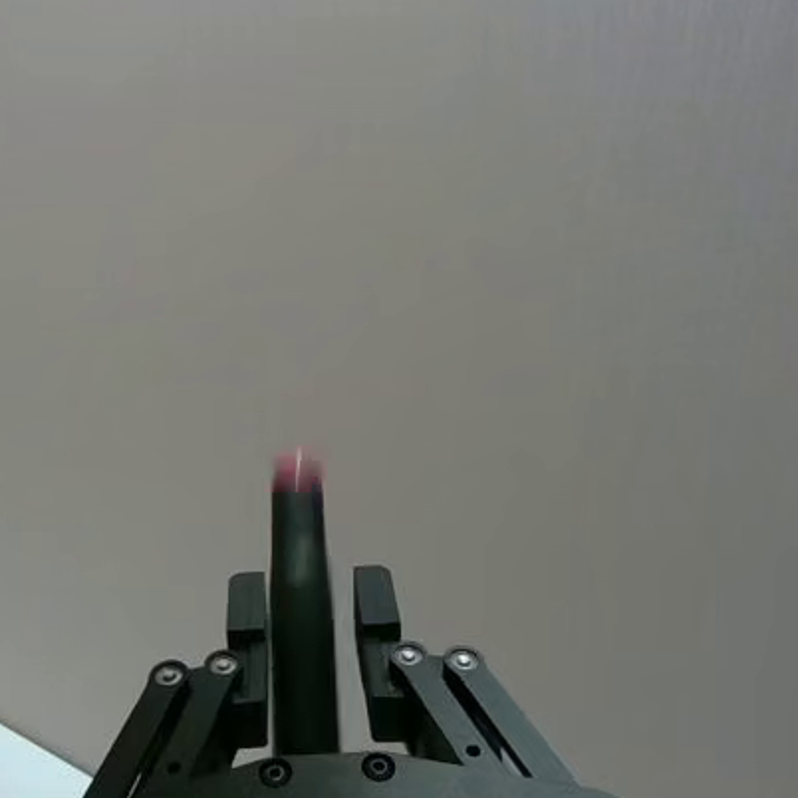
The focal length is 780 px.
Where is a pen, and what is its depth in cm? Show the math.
Location: (300, 564)
Edge pixels: (271, 605), (332, 603)
Size in pixels = sqrt((332 - 271)^2 + (605 - 603)^2) = 61 px
True size ≈ 1.2 cm
Depth = focal length * true size / size in pixels = 780 * 1.2 / 61 = 15.3 cm
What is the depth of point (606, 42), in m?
0.280
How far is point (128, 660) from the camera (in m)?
0.387
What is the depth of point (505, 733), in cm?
11.9
